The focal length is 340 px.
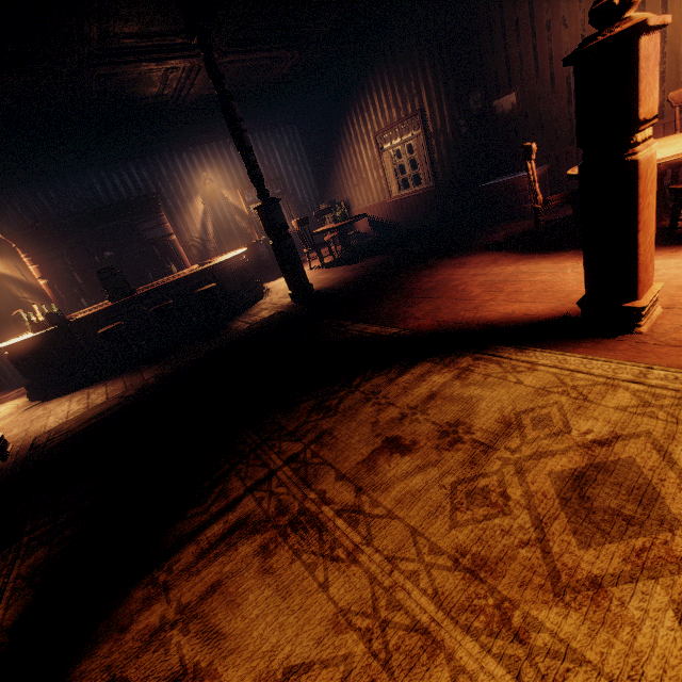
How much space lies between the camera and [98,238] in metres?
8.10

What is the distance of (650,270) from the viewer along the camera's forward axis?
7.17 ft

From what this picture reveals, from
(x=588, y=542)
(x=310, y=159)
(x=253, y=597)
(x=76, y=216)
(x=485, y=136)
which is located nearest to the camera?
(x=588, y=542)

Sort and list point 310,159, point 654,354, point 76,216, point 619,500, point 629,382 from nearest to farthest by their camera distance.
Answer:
1. point 619,500
2. point 629,382
3. point 654,354
4. point 76,216
5. point 310,159

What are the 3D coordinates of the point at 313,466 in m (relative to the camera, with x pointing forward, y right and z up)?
(2.02, -0.16, -0.74)

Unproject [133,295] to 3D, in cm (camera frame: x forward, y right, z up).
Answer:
(621, -377, 82)

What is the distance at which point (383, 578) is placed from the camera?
4.36 ft

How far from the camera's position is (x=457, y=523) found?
1429 millimetres

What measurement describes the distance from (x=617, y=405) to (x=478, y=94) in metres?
6.87

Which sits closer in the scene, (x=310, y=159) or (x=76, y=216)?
(x=76, y=216)

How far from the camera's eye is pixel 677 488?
128 centimetres

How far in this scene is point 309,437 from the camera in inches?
89.7

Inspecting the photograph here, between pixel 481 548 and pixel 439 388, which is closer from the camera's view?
pixel 481 548

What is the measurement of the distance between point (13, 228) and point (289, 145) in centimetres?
731

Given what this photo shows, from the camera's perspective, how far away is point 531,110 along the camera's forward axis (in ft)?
19.3

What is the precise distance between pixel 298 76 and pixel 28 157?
5.68 meters

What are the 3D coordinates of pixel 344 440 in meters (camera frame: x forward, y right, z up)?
(2.13, 0.02, -0.62)

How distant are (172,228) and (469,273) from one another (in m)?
7.98

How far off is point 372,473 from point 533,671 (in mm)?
960

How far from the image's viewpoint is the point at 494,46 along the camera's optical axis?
5.84 metres

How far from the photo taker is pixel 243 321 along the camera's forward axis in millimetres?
5969

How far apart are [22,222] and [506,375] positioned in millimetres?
9872
